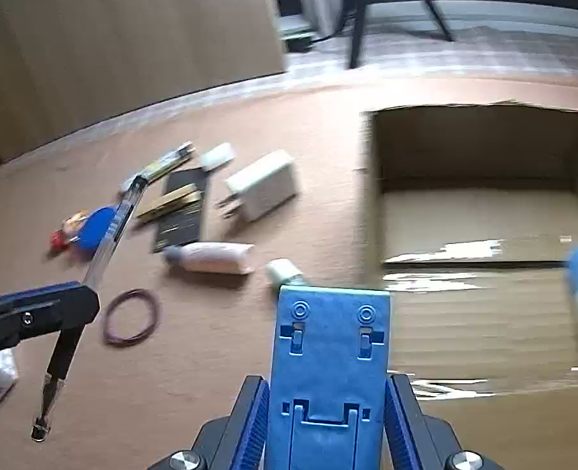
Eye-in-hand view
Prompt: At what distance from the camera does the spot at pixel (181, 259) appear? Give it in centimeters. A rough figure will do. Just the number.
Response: 29

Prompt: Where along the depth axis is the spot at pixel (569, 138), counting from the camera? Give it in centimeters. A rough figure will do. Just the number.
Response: 23

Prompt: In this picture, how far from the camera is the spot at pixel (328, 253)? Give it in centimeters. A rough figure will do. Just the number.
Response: 27

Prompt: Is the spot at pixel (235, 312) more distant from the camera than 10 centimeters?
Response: yes

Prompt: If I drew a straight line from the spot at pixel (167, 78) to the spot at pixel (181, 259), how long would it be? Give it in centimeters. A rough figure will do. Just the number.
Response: 31

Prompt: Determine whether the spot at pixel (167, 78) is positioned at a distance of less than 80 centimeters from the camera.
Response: yes

